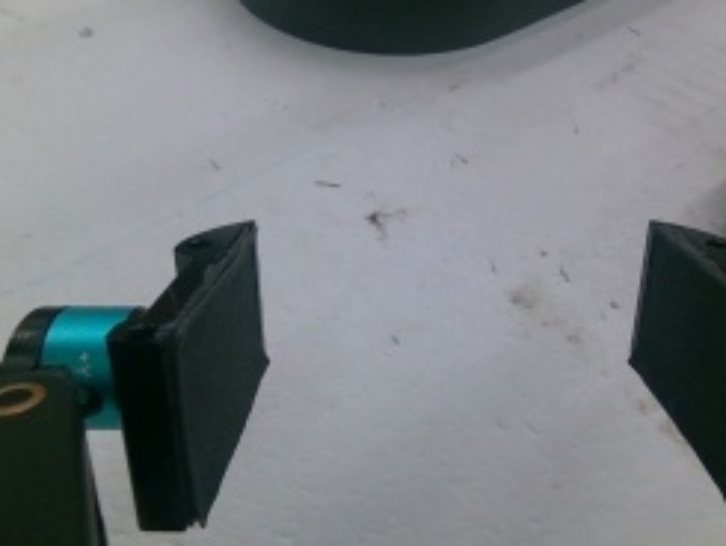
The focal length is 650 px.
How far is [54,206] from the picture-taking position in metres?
0.203

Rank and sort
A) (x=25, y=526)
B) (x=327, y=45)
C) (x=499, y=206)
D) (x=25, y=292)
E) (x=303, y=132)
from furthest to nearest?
(x=327, y=45) → (x=303, y=132) → (x=499, y=206) → (x=25, y=292) → (x=25, y=526)

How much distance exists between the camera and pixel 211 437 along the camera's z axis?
0.082 meters

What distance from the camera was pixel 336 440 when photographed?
0.155 meters

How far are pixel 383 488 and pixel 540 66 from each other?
0.600 ft

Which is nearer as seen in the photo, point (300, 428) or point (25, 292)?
point (300, 428)

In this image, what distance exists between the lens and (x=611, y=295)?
183 millimetres

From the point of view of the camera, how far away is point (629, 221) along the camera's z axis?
20.1 centimetres

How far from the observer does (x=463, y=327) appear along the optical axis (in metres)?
0.175

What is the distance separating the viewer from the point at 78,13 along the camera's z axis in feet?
0.900

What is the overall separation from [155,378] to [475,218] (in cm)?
14.4

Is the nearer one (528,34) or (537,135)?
(537,135)

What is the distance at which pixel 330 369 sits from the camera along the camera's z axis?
0.548 ft

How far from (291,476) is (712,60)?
0.784 ft

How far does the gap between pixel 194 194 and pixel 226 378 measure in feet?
0.425

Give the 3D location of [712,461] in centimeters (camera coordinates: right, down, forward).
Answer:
(4.6, 2.5, 8.2)

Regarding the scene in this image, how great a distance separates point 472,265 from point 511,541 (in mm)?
78

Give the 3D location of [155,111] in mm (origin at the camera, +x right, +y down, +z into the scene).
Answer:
(-74, -58, 233)

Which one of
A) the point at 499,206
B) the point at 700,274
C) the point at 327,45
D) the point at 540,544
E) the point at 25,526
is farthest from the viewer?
the point at 327,45

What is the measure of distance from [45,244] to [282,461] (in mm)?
100

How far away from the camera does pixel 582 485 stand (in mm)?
148

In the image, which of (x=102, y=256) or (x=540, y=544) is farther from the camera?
(x=102, y=256)

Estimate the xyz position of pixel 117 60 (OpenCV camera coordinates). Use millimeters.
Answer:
(-95, -83, 253)
